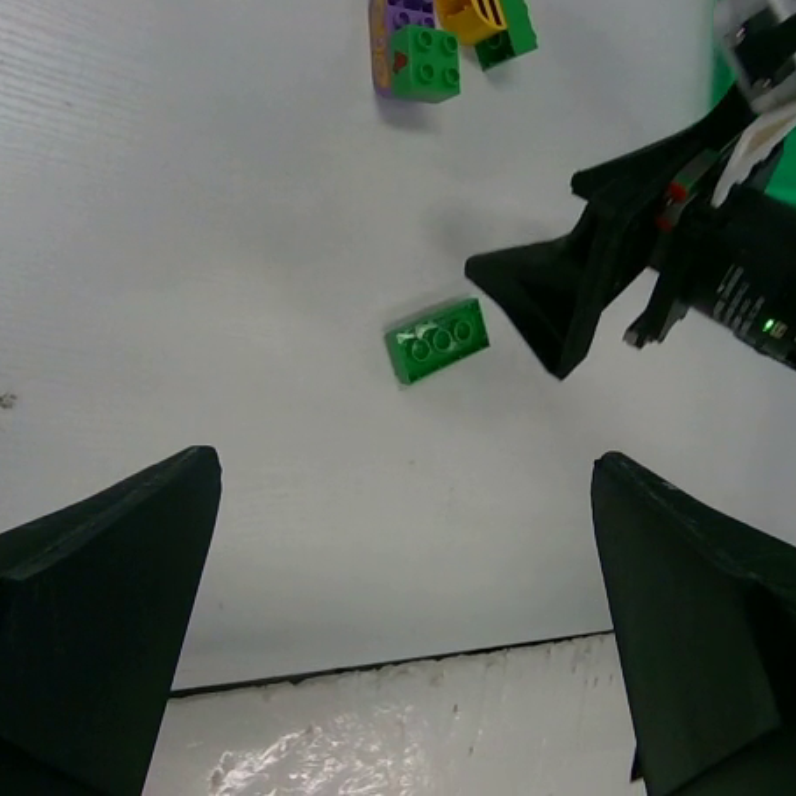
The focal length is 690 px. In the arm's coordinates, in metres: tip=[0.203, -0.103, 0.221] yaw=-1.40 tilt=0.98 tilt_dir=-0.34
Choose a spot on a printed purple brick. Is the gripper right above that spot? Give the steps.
Printed purple brick: pixel (400, 6)
Going straight down, the gripper lands at: (153, 393)
Offset right in the image ≈ 0.124 m
Offset up in the image ≈ 0.201 m
Image right, in the arm's axes = (cos(yaw), sin(yaw)) = (cos(-1.40), sin(-1.40)) = (0.170, -0.985)
Image up, in the arm's axes = (-sin(yaw), cos(yaw)) = (0.985, 0.170)
Move = offset right × image right + offset up × image up = 0.124 × (0.170, -0.985) + 0.201 × (0.985, 0.170) = (0.219, -0.088) m
Goal = tip + move = (0.203, -0.103) + (0.219, -0.088) = (0.422, -0.191) m
Length of the move = √(0.219² + (-0.088)²) = 0.236 m
Lined up (within 0.02 m)? 0.236 ≥ 0.02, so no
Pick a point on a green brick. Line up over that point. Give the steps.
Green brick: pixel (439, 339)
Going straight down, the gripper lands at: (153, 393)
Offset right in the image ≈ 0.157 m
Offset up in the image ≈ 0.025 m
Image right, in the arm's axes = (cos(yaw), sin(yaw)) = (cos(-1.40), sin(-1.40)) = (0.170, -0.985)
Image up, in the arm's axes = (-sin(yaw), cos(yaw)) = (0.985, 0.170)
Move = offset right × image right + offset up × image up = 0.157 × (0.170, -0.985) + 0.025 × (0.985, 0.170) = (0.051, -0.150) m
Goal = tip + move = (0.203, -0.103) + (0.051, -0.150) = (0.254, -0.253) m
Length of the move = √(0.051² + (-0.150)²) = 0.158 m
Lined up before the move (within 0.02 m)? 0.158 ≥ 0.02, so no
